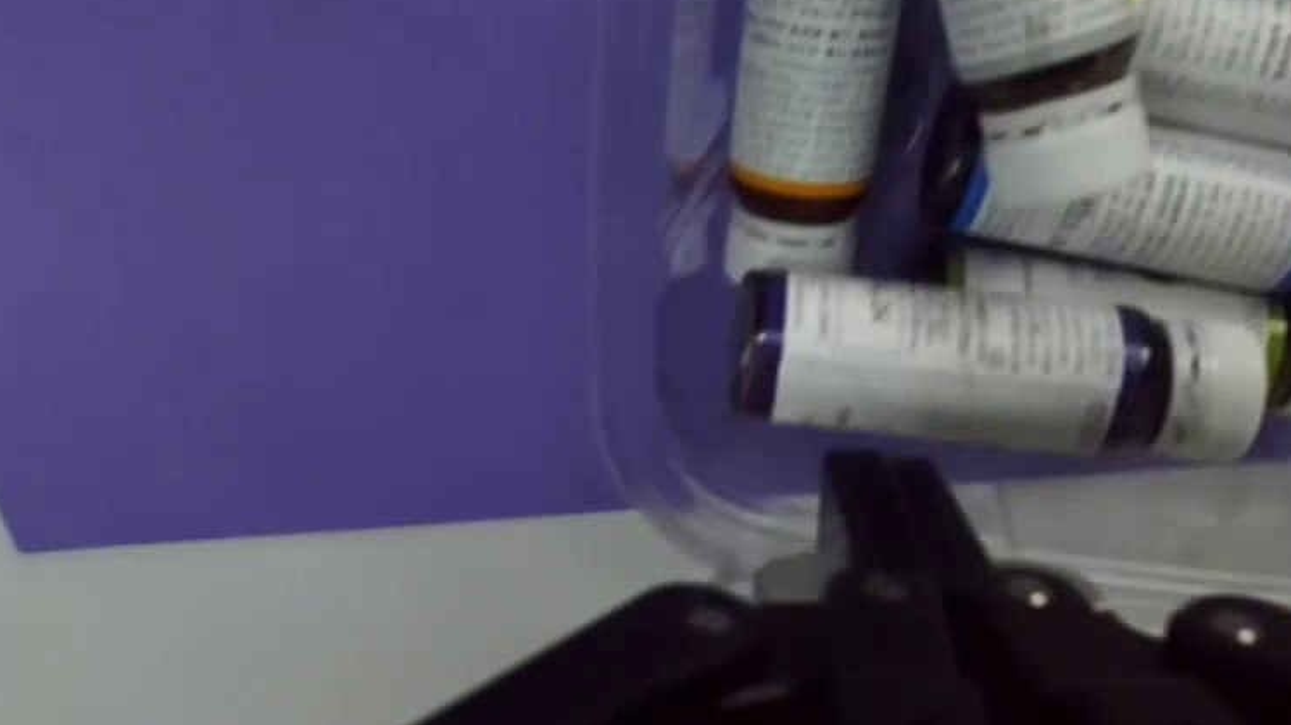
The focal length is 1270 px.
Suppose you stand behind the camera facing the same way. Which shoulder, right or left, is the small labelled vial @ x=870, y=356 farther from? Left
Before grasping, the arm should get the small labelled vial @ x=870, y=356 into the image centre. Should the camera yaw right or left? Right
